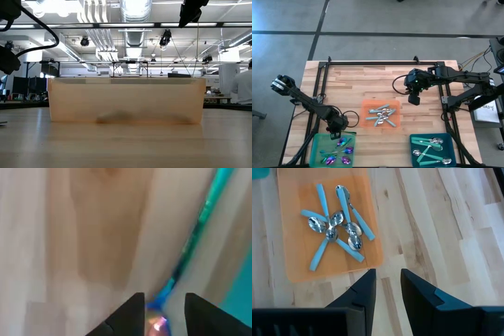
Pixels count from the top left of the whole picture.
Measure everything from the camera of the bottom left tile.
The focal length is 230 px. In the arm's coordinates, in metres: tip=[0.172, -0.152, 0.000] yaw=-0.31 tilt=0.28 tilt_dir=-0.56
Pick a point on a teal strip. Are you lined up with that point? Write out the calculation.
Teal strip: at (157, 327)
Where the gripper would land: (159, 291)
Error right in the image: about -0.001 m
Error up in the image: about -0.024 m
Image right, in the arm's axes = (cos(yaw), sin(yaw)) = (cos(-0.31), sin(-0.31)) = (0.952, -0.305)
Image up, in the arm's axes = (-sin(yaw), cos(yaw)) = (0.305, 0.952)
Move = error right * image right + error up * image up = -0.001 * (0.952, -0.305) + (-0.024) * (0.305, 0.952) = (-0.008, -0.023) m
New position = tip + move = (0.172, -0.152) + (-0.008, -0.023) = (0.164, -0.175) m
Length of the move = sqrt((-0.008)^2 + (-0.023)^2) = 0.024 m
Lined up (within 0.02 m)? 0.024 >= 0.02, so no
